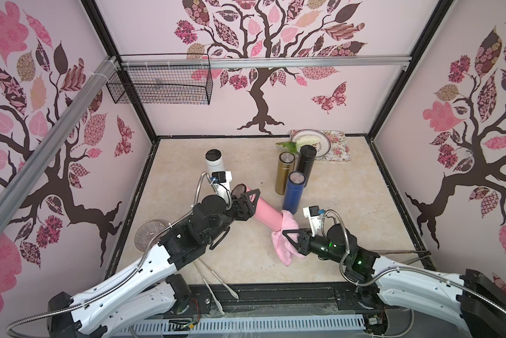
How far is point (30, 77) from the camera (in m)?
0.58
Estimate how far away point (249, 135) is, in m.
1.25
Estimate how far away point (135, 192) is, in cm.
107.1
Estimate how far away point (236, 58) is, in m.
0.95
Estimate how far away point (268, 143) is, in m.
1.21
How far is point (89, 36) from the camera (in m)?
0.80
